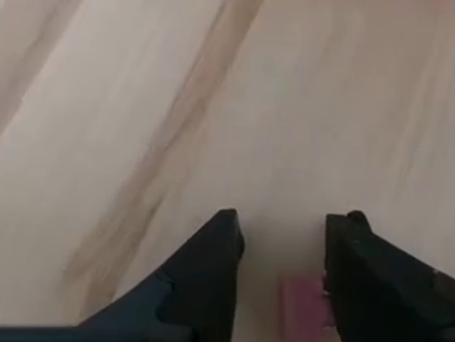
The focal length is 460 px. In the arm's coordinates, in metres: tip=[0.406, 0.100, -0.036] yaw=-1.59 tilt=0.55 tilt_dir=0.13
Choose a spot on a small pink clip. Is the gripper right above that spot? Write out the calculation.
Small pink clip: pixel (301, 313)
Going straight down, the gripper lands at: (276, 232)
Error right in the image ≈ 0.004 m
Error up in the image ≈ -0.015 m
Image right, in the arm's axes = (cos(yaw), sin(yaw)) = (cos(-1.59), sin(-1.59)) = (-0.019, -1.000)
Image up, in the arm's axes = (-sin(yaw), cos(yaw)) = (1.000, -0.019)
Move = error right × image right + error up × image up = 0.004 × (-0.019, -1.000) + (-0.015) × (1.000, -0.019) = (-0.015, -0.004) m
Goal = tip + move = (0.406, 0.100) + (-0.015, -0.004) = (0.391, 0.096) m
Length of the move = √((-0.015)² + (-0.004)²) = 0.016 m
Lined up (within 0.02 m)? 0.016 < 0.02, so yes
